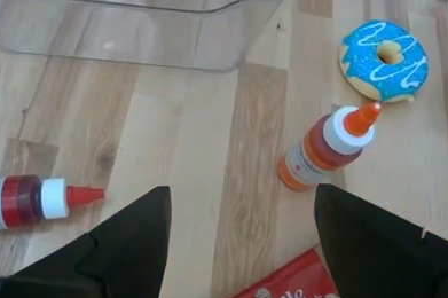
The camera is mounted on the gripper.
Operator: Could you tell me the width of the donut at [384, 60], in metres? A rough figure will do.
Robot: around 0.08 m
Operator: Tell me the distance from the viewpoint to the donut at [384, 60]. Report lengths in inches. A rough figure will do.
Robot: around 14 in
